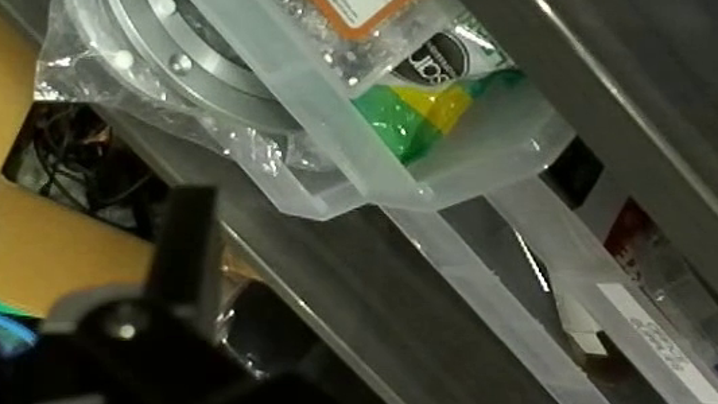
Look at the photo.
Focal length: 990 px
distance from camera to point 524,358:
66.3 cm
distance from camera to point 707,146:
26.0 cm
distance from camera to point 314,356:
92.0 cm
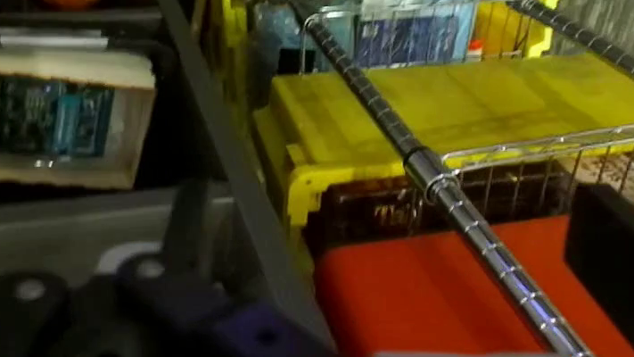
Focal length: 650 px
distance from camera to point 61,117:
68.5 cm
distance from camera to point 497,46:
141.8 cm
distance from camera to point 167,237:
12.6 cm
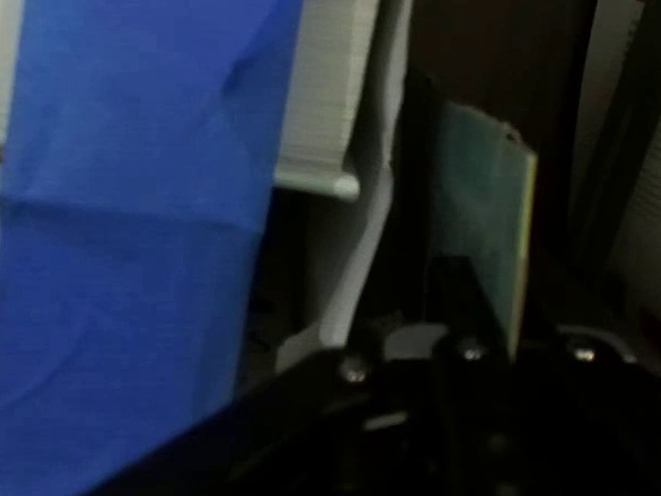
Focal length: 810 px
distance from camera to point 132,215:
14.8 cm
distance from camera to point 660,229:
35.9 cm
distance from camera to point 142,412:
16.1 cm
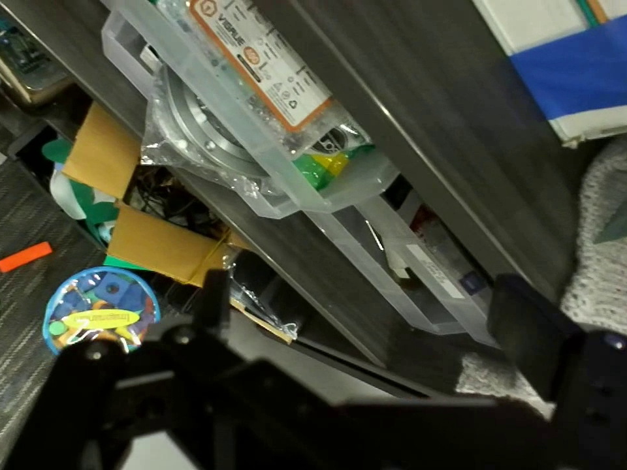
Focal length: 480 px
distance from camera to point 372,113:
26.4 cm
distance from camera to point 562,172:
31.4 cm
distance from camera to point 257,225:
62.6 cm
